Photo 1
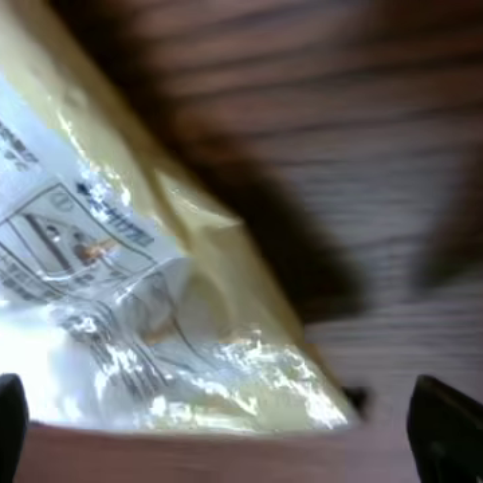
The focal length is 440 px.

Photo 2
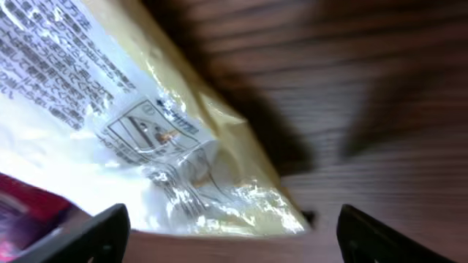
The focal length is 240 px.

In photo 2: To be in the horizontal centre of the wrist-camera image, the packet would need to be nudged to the right.
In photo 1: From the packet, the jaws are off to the right as seen in the photo.
